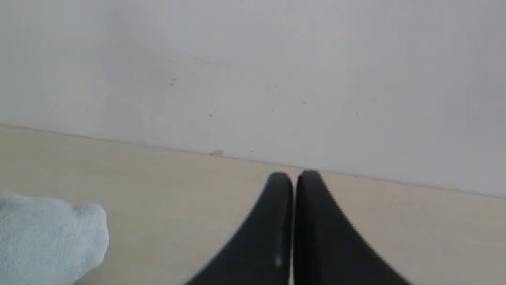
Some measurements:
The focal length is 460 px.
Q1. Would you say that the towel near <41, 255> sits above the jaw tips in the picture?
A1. No.

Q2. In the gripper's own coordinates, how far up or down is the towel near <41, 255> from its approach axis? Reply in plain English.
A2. Viewed through the wrist-mounted camera, the towel near <41, 255> is displaced vertically from the gripper's boresight by 18.5 centimeters down.

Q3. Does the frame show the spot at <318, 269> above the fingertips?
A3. No.

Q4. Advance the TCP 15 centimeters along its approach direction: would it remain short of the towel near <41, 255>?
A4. Yes.

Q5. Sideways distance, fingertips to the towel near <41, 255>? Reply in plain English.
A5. The left/right displacement of the towel near <41, 255> relative to the tool tip is 20.0 centimeters left.

